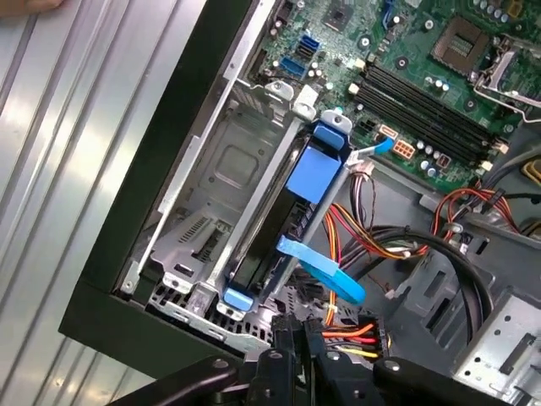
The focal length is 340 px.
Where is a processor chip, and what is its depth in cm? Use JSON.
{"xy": [459, 48], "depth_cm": 30.4}
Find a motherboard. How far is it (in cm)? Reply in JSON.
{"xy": [438, 76], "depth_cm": 30.9}
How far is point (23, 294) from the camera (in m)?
0.373
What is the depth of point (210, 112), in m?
0.170
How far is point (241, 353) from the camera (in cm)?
19.1
